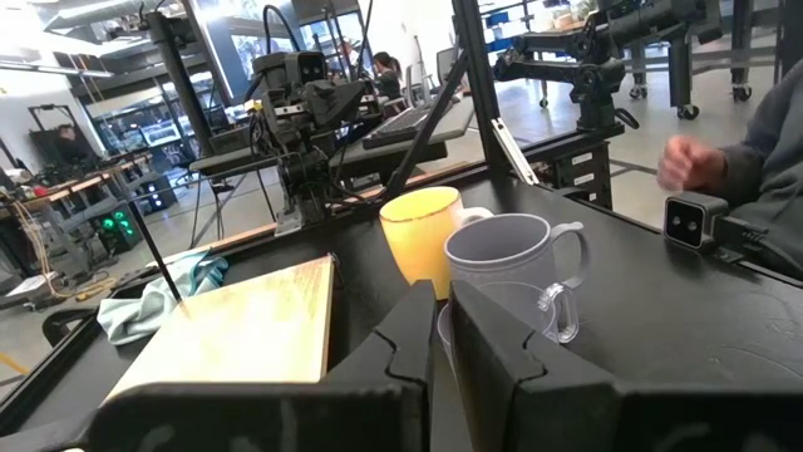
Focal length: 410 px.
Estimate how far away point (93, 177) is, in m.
4.048
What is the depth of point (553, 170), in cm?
82.0
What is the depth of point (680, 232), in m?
0.399
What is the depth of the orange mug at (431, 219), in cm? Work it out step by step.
True size: about 10.2 cm
Edges: (403, 273), (449, 187)
Apparent size = sqrt((449 - 403)^2 + (273 - 187)^2) = 98 px
Distance = focal length * true size / apparent size = 410 * 10.2 / 98 = 42.7 cm
